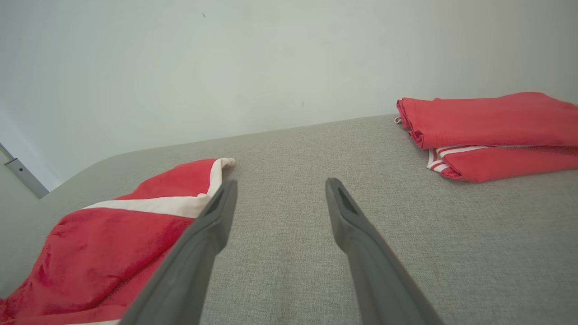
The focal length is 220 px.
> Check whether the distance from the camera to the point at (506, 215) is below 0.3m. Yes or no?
yes
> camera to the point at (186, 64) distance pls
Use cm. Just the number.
56.8
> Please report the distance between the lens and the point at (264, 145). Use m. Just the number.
0.383
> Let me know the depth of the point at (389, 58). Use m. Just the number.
0.496
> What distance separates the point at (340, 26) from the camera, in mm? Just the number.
478
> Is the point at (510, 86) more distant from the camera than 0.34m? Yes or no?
yes
